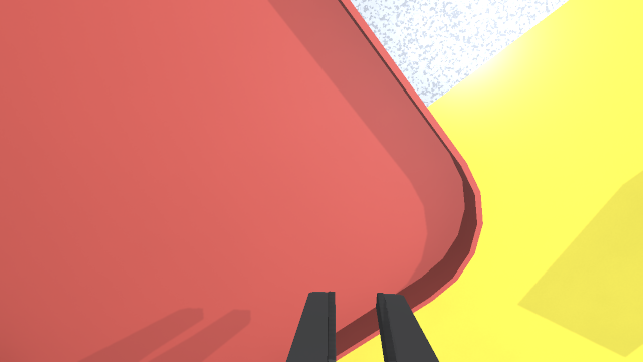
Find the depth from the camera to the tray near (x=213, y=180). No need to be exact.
Maybe 173 millimeters.
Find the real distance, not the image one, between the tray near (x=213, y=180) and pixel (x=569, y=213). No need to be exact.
Straight line: 156 millimeters.
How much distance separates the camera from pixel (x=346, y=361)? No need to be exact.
Roughly 215 millimeters from the viewpoint.
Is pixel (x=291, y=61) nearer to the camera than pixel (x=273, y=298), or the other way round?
It's pixel (x=291, y=61).
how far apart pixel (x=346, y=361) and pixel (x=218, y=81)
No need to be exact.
About 152 millimeters apart.
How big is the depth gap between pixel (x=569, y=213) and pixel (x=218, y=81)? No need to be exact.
Depth difference is 27 millimeters.
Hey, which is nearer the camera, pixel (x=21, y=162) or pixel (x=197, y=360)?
I'd say pixel (x=21, y=162).
